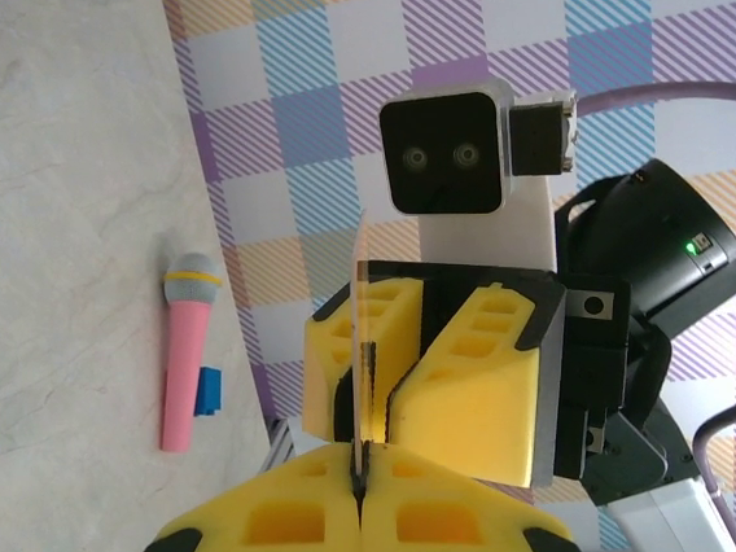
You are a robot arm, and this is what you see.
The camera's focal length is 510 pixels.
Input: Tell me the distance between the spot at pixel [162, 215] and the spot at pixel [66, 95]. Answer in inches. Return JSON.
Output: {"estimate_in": 5.5}
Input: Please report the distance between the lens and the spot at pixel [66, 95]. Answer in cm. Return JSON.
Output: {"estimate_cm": 37.6}
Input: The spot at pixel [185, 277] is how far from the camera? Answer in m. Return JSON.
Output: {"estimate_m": 0.449}
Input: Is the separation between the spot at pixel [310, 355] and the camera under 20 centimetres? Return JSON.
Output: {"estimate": true}
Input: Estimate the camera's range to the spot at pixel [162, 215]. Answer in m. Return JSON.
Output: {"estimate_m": 0.489}
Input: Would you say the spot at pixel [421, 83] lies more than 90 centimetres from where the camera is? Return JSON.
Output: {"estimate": false}
